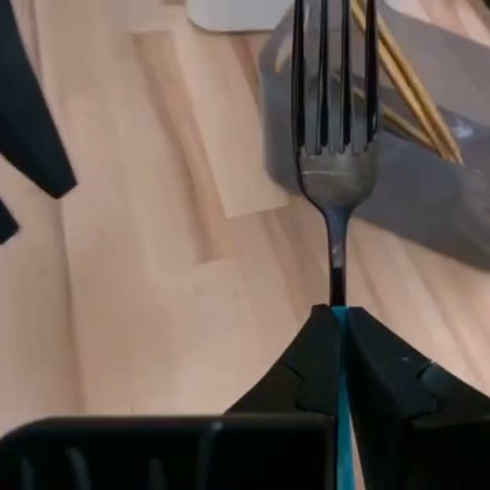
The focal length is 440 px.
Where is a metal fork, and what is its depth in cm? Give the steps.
Position in the image: (336, 161)
Edges: (294, 153), (376, 153)
Apparent span = 376 - 294 = 82 px
True span ≈ 2.1 cm
Distance = focal length × true span / apparent span = 440 × 2.1 / 82 = 11.3 cm
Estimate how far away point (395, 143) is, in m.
0.21
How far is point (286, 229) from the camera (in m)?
0.27
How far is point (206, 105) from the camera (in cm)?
30.9
